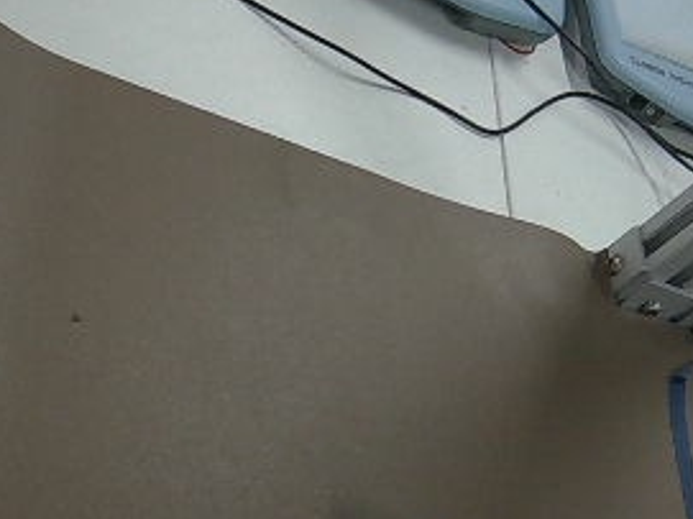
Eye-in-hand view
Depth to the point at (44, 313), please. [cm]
Roughly 39.5cm

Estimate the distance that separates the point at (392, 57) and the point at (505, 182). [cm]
Roughly 10.6cm

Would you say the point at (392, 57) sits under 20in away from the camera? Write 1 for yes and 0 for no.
0

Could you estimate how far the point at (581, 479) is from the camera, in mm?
Roughly 484mm

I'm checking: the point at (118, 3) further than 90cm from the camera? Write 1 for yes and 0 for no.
0

